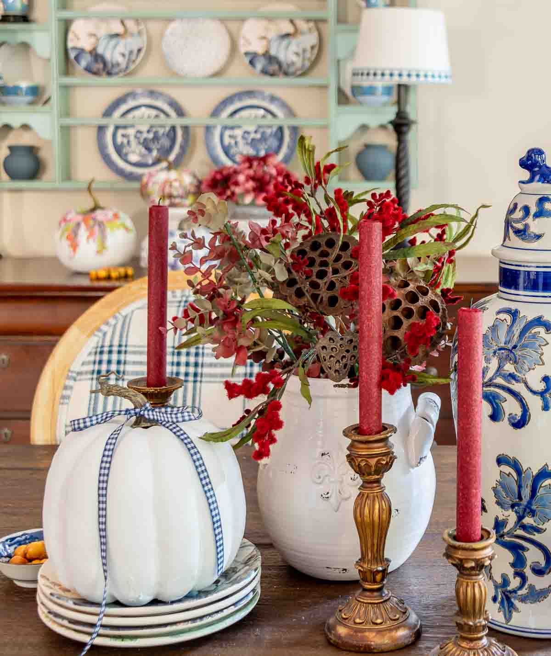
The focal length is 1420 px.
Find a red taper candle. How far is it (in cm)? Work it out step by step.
Location: (469, 424)
Edge pixels: (468, 540), (469, 309)
Size in the image = √((469 − 468)² + (540 − 309)²) = 231 px
Actual size ≈ 20.8 cm
Distance from the camera = focal length × actual size / size in the image = 1420 × 20.8 / 231 = 127.9 cm
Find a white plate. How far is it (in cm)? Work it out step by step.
Location: (145, 629)
Edge pixels: (48, 615), (257, 591)
Size in the image = √((257 − 48)² + (615 − 591)²) = 210 px
Actual size ≈ 21.7 cm
Distance from the camera = focal length × actual size / size in the image = 1420 × 21.7 / 210 = 146.7 cm
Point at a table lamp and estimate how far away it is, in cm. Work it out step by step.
Location: (401, 64)
Edge pixels: (401, 7), (403, 210)
Size in the image = √((403 − 401)² + (210 − 7)²) = 203 px
Actual size ≈ 58.2 cm
Distance from the camera = focal length × actual size / size in the image = 1420 × 58.2 / 203 = 407.1 cm
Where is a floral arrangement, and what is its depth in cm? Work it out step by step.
Location: (315, 289)
Edge pixels: (178, 346), (472, 234)
Size in the image = √((472 − 178)² + (346 − 234)²) = 315 px
Actual size ≈ 34.6 cm
Distance from the camera = focal length × actual size / size in the image = 1420 × 34.6 / 315 = 156.0 cm
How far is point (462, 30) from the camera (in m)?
4.679
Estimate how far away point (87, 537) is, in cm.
144.9
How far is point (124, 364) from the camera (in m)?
2.558
